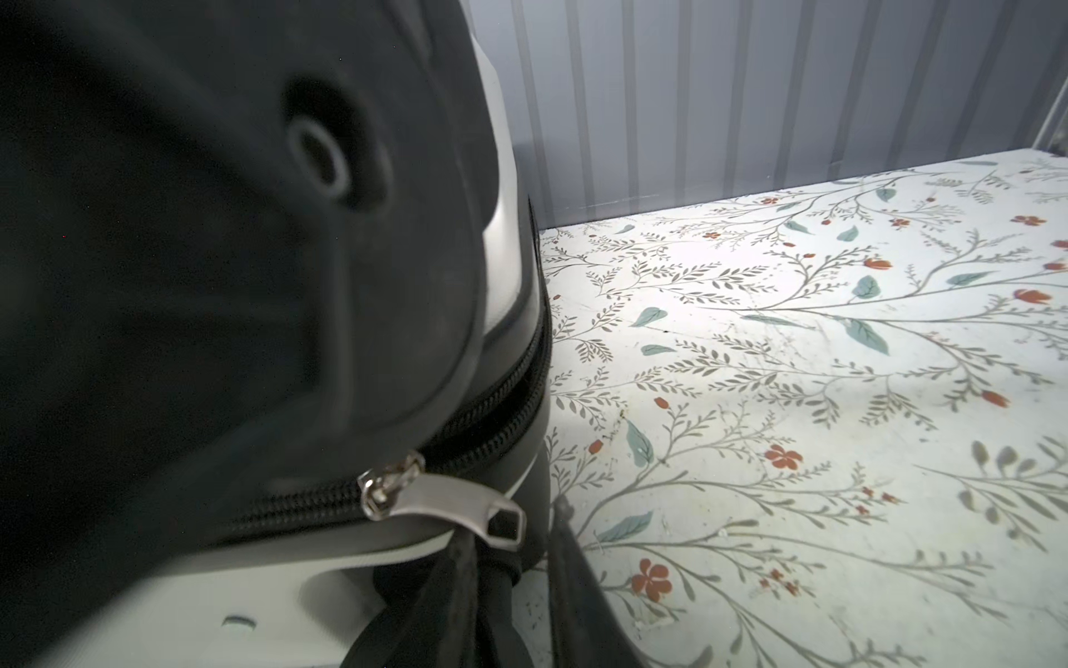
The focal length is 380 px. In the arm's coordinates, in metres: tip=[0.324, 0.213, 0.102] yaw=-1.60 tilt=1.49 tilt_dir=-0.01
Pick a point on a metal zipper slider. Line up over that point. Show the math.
Metal zipper slider: at (398, 490)
Going straight down, the gripper lands at: (510, 539)
Gap right in the image ~ -0.023 m
Gap up in the image ~ 0.002 m
Image right, in the arm's axes = (cos(yaw), sin(yaw)) = (cos(-1.60), sin(-1.60)) = (-0.029, -1.000)
Image up, in the arm's axes = (-sin(yaw), cos(yaw)) = (1.000, -0.029)
Move = gap right * image right + gap up * image up = -0.023 * (-0.029, -1.000) + 0.002 * (1.000, -0.029) = (0.003, 0.023) m
Goal = tip + move = (0.324, 0.213) + (0.003, 0.023) = (0.327, 0.236) m
Distance to move = sqrt(0.003**2 + 0.023**2) = 0.023 m
Lined up to begin with (within 0.02 m)? 0.023 >= 0.02, so no
